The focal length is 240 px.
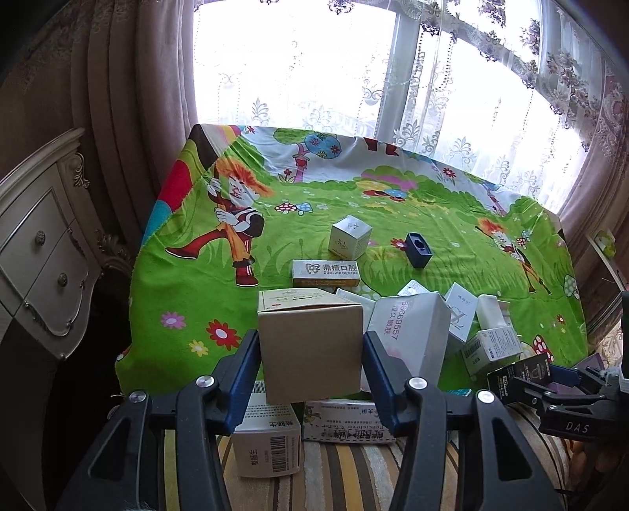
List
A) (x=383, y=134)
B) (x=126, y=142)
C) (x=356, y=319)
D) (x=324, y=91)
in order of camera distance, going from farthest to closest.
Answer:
1. (x=383, y=134)
2. (x=324, y=91)
3. (x=126, y=142)
4. (x=356, y=319)

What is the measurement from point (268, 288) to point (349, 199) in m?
0.268

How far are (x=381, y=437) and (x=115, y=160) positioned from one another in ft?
2.177

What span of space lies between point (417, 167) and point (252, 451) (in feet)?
2.286

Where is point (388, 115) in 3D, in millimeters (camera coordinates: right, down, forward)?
(237, -473, 596)

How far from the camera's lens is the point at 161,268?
0.724ft

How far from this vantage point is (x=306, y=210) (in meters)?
0.398

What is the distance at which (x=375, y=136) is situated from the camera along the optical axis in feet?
2.129

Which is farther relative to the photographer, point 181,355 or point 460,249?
point 460,249

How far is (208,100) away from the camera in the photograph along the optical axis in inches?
20.21

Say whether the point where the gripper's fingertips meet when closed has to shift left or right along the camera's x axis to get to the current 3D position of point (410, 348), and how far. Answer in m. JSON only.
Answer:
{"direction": "right", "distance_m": 0.075}

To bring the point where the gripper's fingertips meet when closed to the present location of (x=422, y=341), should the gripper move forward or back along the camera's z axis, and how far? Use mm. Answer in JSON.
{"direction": "forward", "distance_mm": 29}

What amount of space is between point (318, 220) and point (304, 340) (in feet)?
0.990

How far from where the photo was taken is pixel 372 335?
0.107m

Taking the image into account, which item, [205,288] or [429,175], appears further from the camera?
[429,175]

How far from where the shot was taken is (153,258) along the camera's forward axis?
21.8cm

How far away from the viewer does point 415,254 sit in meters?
0.323

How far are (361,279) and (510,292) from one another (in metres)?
0.288

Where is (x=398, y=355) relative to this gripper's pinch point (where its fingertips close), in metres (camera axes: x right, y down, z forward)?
(0.067, 0.029, 0.038)

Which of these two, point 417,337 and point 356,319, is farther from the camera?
point 417,337

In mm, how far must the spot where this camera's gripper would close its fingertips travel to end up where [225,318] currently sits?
135

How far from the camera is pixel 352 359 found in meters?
0.108

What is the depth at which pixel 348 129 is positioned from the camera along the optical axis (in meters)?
0.636

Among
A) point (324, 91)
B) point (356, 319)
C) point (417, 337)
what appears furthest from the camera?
point (324, 91)

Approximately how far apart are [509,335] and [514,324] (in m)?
0.098

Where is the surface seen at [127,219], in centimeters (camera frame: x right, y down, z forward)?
(-46.8, -13.6, 48.4)

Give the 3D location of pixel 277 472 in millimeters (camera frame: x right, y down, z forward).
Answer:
(-20, 121, 108)
